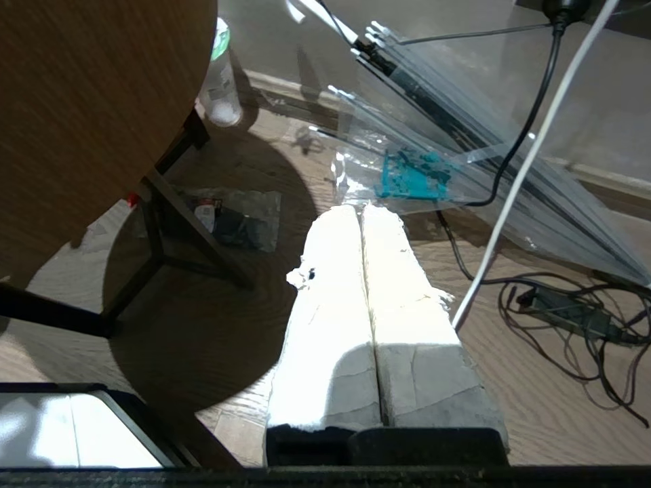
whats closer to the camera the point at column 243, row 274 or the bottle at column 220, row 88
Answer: The point at column 243, row 274.
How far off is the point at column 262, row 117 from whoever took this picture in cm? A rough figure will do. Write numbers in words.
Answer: Seventy-nine centimetres.
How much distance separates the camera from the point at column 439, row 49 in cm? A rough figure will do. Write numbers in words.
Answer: Fifty-two centimetres.
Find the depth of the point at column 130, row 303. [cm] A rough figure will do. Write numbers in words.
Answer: Sixty-seven centimetres.
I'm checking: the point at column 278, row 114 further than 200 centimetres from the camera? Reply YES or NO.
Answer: NO.
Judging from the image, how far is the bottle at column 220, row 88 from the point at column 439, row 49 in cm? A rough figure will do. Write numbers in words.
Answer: Thirty-seven centimetres.
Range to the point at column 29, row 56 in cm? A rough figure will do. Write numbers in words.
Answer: Sixteen centimetres.
